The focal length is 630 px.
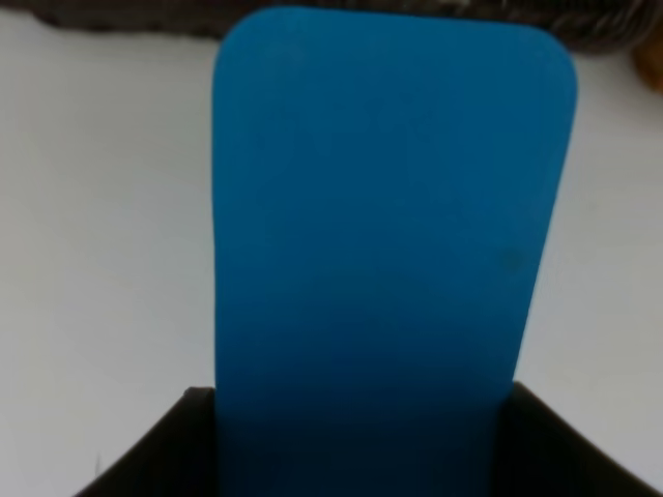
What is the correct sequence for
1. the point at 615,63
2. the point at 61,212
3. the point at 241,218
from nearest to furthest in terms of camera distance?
the point at 241,218 → the point at 61,212 → the point at 615,63

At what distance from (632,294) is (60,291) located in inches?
11.70

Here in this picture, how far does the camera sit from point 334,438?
0.346 ft

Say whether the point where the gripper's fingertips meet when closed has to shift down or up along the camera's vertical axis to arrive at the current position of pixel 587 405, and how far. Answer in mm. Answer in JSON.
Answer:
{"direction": "down", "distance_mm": 54}

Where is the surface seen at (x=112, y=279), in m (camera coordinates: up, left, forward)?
(-0.013, 0.106, 0.297)

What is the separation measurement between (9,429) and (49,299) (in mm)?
62

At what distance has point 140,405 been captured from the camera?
0.30 meters

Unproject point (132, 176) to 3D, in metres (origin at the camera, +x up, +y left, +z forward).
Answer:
(0.036, 0.096, 0.297)

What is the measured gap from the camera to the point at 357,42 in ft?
0.27

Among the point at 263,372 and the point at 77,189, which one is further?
the point at 77,189

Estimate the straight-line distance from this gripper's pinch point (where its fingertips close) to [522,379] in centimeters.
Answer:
23.9

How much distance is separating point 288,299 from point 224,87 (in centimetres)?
3.2

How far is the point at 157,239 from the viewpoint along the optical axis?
301 millimetres

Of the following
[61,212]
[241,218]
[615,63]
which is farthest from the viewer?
[615,63]

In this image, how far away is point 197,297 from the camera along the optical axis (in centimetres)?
30.6

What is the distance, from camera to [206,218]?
0.30m

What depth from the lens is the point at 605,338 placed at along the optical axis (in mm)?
349

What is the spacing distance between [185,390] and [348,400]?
0.716ft

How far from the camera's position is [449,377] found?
102 mm

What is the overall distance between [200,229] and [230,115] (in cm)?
22.5

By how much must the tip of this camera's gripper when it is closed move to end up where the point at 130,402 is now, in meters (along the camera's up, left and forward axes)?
(-0.041, 0.102, 0.177)

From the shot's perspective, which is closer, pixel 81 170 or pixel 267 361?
pixel 267 361

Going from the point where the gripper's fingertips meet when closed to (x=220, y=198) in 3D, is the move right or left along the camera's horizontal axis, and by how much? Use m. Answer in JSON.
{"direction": "left", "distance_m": 0.020}

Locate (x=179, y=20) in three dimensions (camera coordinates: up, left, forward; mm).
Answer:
(102, 69, 278)

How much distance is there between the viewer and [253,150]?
8.7 cm

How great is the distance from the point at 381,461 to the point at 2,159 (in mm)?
249

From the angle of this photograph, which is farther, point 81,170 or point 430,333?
point 81,170
